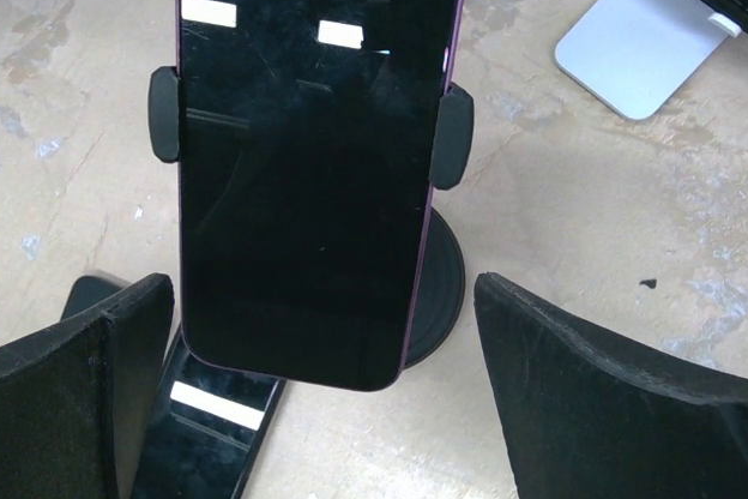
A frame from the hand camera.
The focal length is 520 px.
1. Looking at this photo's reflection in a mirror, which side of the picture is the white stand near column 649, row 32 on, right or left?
left
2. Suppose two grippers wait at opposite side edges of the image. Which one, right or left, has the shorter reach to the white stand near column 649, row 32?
right
